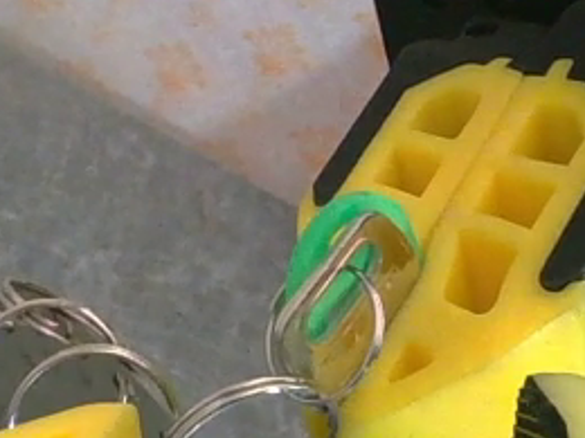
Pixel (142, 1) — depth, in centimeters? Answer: Its depth is about 72.8 centimetres.
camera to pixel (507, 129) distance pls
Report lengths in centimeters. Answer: It's roughly 13.3 centimetres from the lens.
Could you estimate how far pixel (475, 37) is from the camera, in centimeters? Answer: 15.2 centimetres.
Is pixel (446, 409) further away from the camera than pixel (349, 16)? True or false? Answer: false
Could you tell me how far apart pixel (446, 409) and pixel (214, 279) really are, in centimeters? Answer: approx 53.2 centimetres
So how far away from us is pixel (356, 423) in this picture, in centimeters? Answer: Pixel (356, 423) sits about 11.8 centimetres away.
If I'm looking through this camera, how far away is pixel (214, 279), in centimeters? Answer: The depth is 64.2 centimetres.
